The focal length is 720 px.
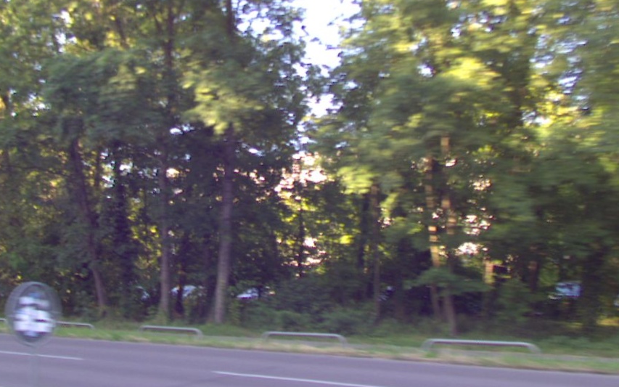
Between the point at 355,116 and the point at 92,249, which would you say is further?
the point at 92,249

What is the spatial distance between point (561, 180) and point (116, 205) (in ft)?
48.2

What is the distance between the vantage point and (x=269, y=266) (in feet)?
117

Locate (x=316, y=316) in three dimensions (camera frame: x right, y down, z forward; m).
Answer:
(0.15, 3.37, 20.34)

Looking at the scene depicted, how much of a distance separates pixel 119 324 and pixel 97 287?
17.0 feet

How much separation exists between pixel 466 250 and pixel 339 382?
7.78 metres

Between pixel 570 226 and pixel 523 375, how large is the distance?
8.09 m

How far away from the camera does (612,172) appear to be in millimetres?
16298

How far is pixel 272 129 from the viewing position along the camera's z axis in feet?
70.6

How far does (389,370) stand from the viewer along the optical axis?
11524 millimetres

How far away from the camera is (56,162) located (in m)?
27.7

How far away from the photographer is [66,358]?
13317 mm

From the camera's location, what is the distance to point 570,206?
18.2m

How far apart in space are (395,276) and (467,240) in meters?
13.7

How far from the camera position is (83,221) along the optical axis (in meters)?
25.0

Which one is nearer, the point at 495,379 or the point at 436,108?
the point at 495,379

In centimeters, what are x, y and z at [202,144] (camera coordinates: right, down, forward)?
(-307, -136, 2055)

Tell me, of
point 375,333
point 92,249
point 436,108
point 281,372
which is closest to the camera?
point 281,372

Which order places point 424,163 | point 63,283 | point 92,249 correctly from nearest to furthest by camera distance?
point 424,163 → point 92,249 → point 63,283

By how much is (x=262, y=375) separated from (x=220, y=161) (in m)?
12.4

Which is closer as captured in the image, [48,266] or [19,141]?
[19,141]

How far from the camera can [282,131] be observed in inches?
915

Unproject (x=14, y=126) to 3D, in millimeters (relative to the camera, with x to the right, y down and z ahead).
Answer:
(-9865, -2219, 23409)
